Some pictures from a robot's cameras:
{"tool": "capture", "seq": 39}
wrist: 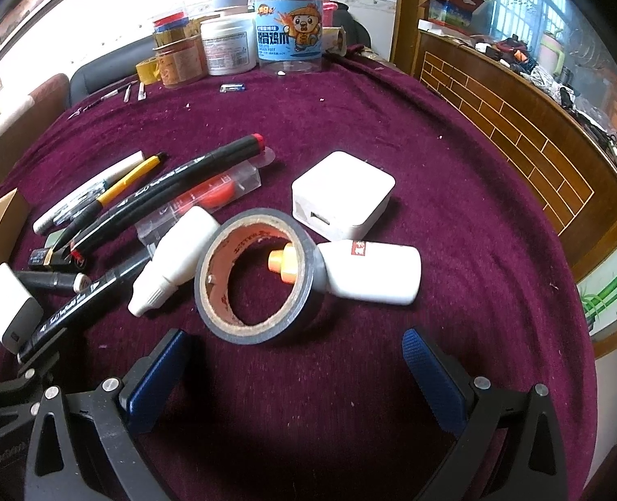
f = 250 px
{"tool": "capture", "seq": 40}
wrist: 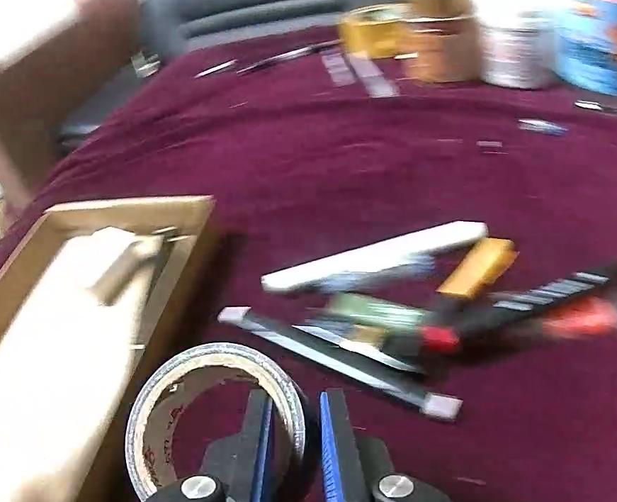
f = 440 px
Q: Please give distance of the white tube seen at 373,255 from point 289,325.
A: 2.8 inches
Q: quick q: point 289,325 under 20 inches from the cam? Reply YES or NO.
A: YES
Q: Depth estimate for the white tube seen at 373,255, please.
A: 10.8 inches
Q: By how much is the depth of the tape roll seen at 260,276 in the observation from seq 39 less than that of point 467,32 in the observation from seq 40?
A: 10.3 inches
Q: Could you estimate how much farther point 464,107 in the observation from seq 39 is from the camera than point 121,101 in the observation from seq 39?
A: 15.1 inches
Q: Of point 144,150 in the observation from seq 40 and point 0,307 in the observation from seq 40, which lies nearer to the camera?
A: point 0,307 in the observation from seq 40
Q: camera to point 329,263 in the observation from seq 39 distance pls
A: 4.1 inches
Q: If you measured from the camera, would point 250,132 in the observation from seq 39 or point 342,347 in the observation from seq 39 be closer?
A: point 342,347 in the observation from seq 39
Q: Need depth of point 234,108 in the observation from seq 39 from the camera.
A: 9.2 inches
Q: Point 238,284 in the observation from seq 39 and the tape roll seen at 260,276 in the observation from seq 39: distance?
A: 0.5 inches
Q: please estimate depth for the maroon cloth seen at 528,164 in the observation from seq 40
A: 12.6 inches
